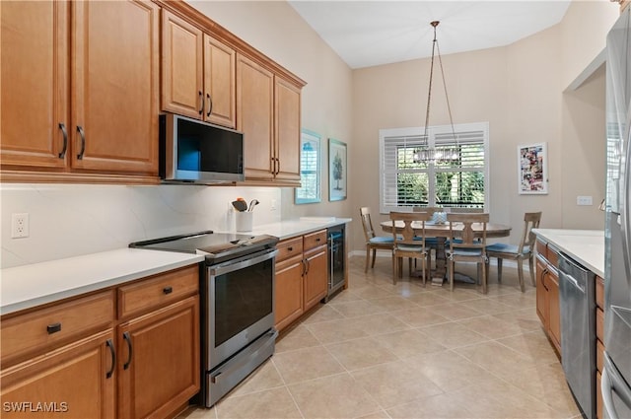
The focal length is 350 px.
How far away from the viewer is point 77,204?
191 cm

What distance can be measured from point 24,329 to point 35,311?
0.21ft

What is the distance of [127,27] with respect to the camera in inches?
73.2

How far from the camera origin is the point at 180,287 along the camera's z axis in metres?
1.85

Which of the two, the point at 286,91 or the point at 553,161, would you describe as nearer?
the point at 286,91

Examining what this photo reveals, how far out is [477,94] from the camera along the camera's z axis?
5.75 m

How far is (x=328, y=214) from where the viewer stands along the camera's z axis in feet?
18.4

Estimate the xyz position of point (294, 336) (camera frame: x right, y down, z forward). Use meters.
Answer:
(-0.18, 1.11, 3.02)

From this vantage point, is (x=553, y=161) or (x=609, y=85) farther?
(x=553, y=161)

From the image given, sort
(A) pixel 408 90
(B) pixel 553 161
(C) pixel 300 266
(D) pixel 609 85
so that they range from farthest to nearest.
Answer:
1. (A) pixel 408 90
2. (B) pixel 553 161
3. (C) pixel 300 266
4. (D) pixel 609 85

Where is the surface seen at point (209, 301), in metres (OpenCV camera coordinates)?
(-0.61, 0.52, 1.98)

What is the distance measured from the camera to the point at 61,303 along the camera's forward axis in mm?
1295

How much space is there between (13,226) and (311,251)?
7.40 feet

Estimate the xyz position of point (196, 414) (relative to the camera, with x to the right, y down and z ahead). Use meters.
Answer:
(-0.67, 1.16, 1.96)

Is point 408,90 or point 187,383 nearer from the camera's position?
point 187,383

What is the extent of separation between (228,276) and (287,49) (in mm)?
3327

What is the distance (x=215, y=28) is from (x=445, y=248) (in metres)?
3.90

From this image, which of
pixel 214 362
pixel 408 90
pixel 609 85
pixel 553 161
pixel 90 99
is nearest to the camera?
pixel 609 85

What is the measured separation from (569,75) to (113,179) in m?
5.26

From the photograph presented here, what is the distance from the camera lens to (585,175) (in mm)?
4484

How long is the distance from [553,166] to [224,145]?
485cm

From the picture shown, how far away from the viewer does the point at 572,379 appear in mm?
2041

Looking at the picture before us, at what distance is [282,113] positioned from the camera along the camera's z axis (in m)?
3.44
